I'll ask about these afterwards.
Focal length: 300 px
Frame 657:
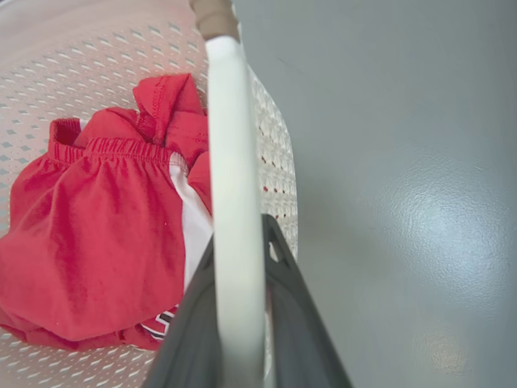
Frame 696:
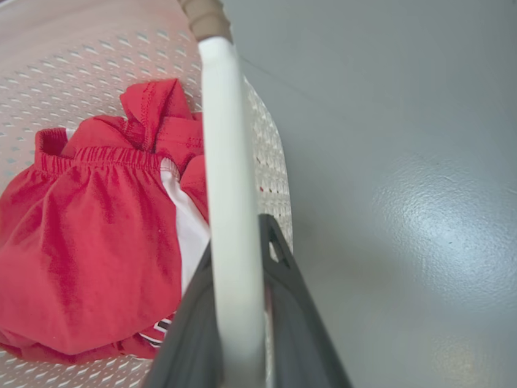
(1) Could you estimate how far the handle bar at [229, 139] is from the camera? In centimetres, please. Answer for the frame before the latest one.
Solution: 7.1 cm
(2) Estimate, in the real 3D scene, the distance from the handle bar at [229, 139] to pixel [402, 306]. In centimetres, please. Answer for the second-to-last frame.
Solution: 17.2 cm
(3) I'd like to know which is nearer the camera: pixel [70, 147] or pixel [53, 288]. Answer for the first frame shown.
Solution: Pixel [53, 288]
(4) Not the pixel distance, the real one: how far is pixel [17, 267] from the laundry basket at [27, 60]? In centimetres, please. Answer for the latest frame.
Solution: 12.2 cm
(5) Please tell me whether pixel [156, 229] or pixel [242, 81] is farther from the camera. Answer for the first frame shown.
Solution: Pixel [156, 229]
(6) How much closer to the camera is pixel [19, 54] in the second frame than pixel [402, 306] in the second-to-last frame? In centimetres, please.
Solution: 3.3 cm
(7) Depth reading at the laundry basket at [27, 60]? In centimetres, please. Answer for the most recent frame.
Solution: 16.1 cm
